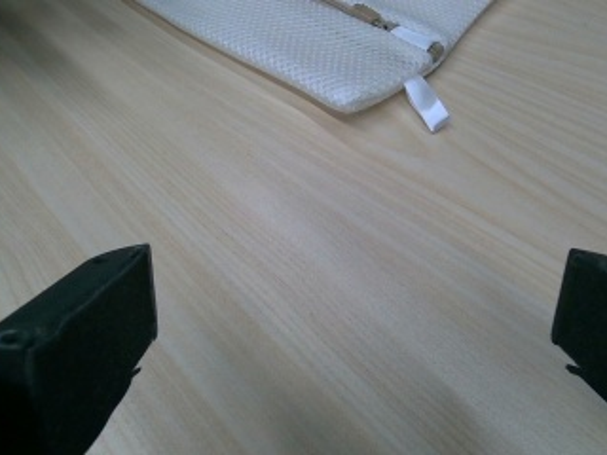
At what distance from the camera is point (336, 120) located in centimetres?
19.5

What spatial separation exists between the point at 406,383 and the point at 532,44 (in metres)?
0.203

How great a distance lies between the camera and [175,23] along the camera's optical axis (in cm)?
24.8

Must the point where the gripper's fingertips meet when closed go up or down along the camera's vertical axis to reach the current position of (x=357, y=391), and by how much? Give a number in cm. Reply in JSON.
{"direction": "down", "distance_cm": 4.4}

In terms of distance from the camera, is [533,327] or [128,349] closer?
[128,349]

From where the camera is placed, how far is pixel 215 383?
12.9cm

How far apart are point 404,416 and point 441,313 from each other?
0.118ft

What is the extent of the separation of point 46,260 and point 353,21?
0.190 meters

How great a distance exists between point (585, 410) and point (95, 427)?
0.129 m

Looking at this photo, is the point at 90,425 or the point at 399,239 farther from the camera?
the point at 399,239

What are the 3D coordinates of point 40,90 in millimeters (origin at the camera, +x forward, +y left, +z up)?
(219, 139, 73)

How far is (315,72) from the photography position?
0.648 ft

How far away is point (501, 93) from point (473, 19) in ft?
0.200

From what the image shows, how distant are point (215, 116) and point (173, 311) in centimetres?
10.0

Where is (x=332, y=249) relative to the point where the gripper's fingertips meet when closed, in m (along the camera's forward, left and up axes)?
(0.042, 0.000, -0.002)

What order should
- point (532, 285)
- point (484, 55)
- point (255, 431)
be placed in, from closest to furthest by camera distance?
point (255, 431) < point (532, 285) < point (484, 55)

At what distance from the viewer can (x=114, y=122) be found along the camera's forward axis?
0.202 meters

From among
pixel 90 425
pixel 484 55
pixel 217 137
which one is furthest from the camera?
pixel 484 55

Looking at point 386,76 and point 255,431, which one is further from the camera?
point 386,76

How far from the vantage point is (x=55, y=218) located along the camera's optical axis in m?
0.169

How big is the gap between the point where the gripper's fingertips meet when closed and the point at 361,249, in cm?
4.3

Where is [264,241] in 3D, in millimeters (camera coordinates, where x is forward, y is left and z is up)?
(158, 15, -5)

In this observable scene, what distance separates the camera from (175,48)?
0.236 metres

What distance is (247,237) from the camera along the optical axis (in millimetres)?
159

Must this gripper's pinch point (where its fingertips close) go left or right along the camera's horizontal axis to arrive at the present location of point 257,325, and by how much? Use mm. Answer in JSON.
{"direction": "left", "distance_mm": 27}

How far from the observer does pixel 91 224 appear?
6.57 inches

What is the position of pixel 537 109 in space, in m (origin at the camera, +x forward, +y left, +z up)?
(0.194, -0.112, 0.057)
